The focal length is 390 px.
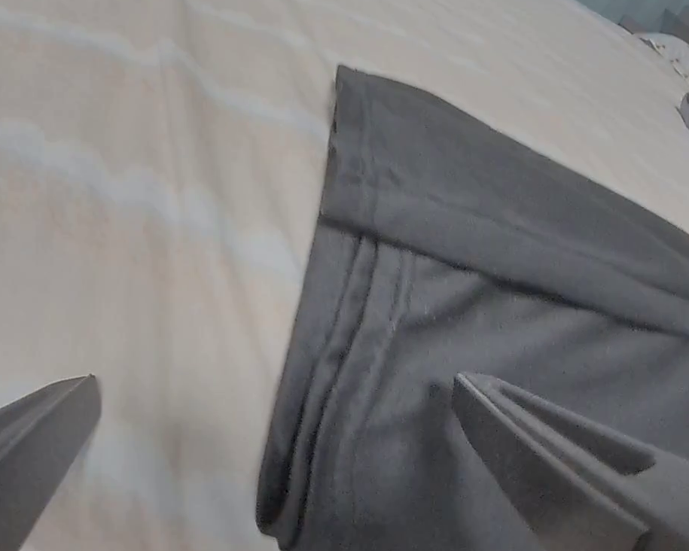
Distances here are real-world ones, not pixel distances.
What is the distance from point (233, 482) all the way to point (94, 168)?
0.359 feet

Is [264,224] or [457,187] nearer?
[264,224]

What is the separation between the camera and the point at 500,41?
13.92 inches

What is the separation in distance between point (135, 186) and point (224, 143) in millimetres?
43

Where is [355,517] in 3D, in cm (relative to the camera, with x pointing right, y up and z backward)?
(0.5, -6.7, -10.2)

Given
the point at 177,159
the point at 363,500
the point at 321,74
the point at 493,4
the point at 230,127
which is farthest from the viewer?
the point at 493,4

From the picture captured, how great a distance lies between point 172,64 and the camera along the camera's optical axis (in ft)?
0.496

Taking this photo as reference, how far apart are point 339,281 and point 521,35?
44.8 centimetres

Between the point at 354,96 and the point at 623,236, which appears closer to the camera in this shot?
the point at 354,96

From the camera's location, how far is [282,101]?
17.3 centimetres

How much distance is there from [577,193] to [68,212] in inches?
9.78

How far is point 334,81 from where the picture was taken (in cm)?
19.8

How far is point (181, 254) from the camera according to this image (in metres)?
0.113

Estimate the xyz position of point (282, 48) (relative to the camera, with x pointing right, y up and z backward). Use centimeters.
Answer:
(-3.3, 13.0, -19.8)

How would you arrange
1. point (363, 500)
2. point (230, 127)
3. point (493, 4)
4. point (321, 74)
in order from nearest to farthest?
1. point (363, 500)
2. point (230, 127)
3. point (321, 74)
4. point (493, 4)

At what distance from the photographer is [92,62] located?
0.137 meters

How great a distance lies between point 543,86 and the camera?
1.059ft

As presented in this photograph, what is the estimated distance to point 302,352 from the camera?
0.114 metres

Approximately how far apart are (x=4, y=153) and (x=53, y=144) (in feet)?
0.061

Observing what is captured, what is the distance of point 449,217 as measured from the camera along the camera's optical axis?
15.3 centimetres

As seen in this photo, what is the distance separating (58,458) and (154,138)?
4.42 inches

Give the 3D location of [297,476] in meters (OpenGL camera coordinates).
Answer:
(-0.011, -0.054, -0.101)

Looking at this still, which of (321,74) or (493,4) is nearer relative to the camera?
(321,74)
